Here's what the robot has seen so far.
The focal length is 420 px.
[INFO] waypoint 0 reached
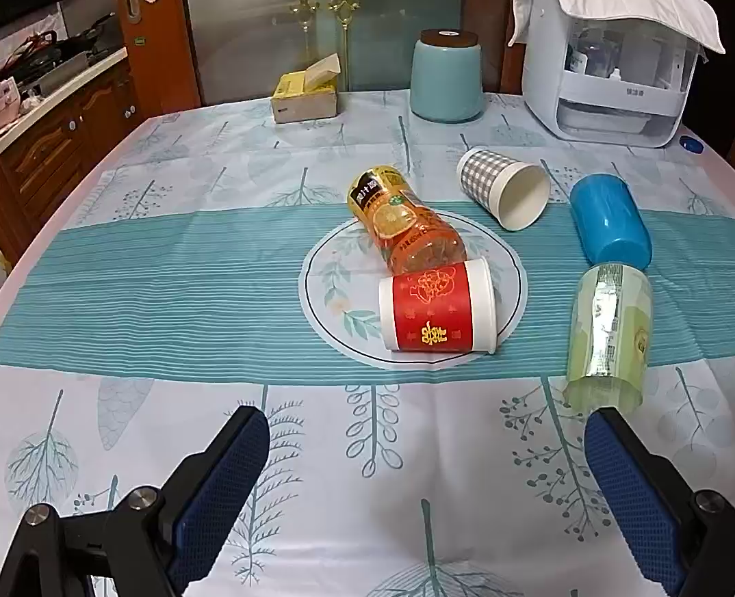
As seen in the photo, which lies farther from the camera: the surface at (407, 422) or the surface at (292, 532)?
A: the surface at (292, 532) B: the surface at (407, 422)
B
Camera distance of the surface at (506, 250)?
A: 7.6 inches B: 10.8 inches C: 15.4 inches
C
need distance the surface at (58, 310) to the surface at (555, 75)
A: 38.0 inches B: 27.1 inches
B
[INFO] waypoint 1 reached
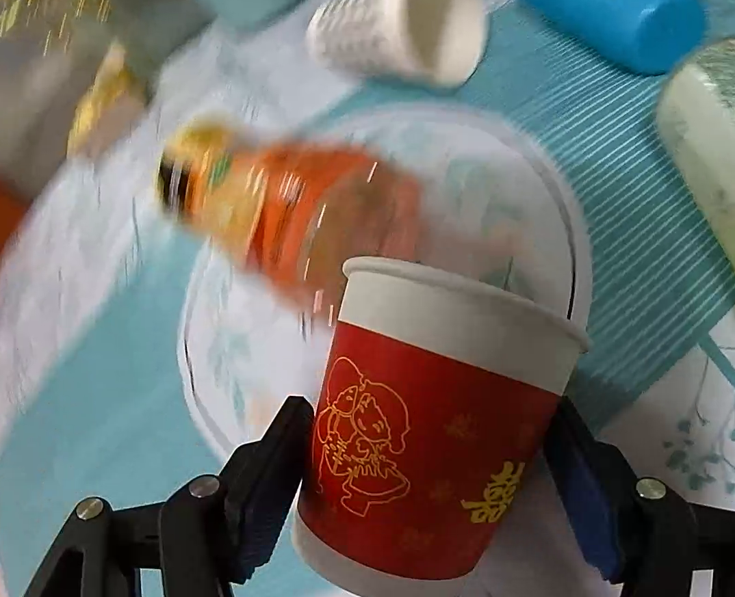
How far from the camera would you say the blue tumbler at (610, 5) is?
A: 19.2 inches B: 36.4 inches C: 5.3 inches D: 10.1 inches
C
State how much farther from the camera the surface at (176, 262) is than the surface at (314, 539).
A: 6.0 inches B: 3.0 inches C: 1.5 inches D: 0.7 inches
A
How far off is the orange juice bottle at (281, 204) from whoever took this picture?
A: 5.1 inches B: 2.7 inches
A
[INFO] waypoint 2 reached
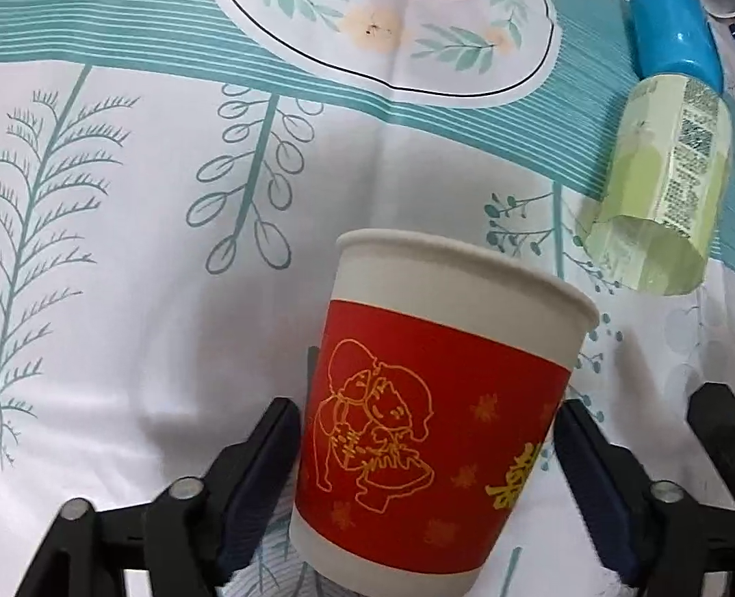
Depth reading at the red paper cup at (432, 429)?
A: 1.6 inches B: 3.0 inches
B
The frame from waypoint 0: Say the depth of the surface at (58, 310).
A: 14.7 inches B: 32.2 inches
A
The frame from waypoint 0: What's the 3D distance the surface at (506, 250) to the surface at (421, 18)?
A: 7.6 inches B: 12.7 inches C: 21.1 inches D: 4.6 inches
C
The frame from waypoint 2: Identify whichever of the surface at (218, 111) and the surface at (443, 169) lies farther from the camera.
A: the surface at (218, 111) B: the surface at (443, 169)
B
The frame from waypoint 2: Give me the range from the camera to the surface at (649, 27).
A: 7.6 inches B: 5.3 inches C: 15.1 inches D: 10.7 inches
A
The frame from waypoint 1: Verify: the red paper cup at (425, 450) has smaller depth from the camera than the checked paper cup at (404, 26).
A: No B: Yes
B
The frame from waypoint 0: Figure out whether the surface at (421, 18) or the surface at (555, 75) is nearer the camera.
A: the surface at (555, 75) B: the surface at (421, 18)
A
